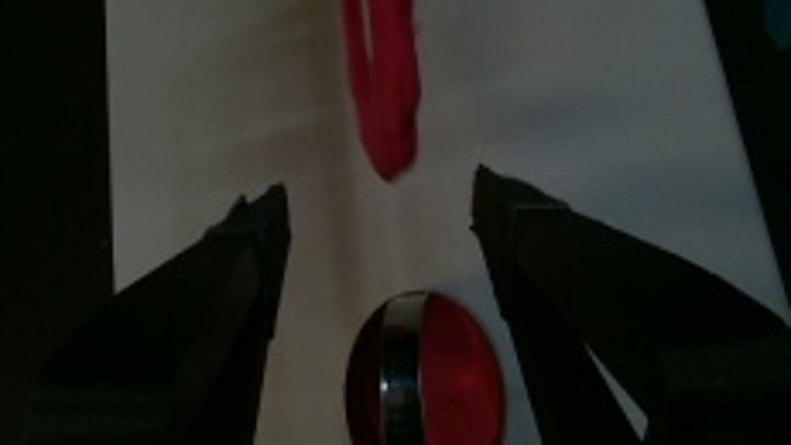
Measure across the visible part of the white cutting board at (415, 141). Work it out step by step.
True size ≈ 25.4 cm
Edge pixels: (115, 151), (734, 132)
Apparent size = √((734 - 115)² + (151 - 132)²) = 619 px
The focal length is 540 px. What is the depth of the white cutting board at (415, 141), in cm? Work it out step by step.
Distance = focal length · true size / apparent size = 540 · 25.4 / 619 = 22.2 cm
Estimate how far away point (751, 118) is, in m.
0.18
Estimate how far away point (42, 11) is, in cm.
28.0
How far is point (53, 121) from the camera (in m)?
0.27
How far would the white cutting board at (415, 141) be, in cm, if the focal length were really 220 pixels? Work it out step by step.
Distance = focal length · true size / apparent size = 220 · 25.4 / 619 = 9.0 cm
